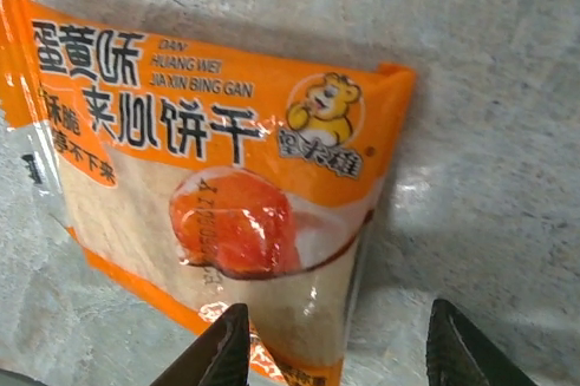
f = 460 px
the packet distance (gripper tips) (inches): 1.6
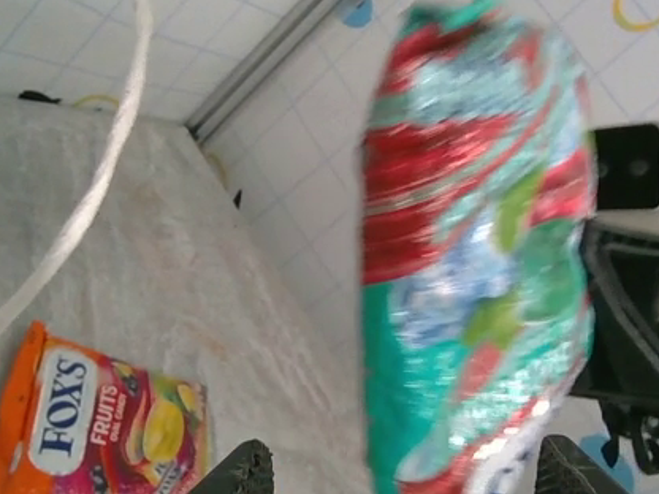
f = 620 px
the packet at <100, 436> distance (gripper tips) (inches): 16.1
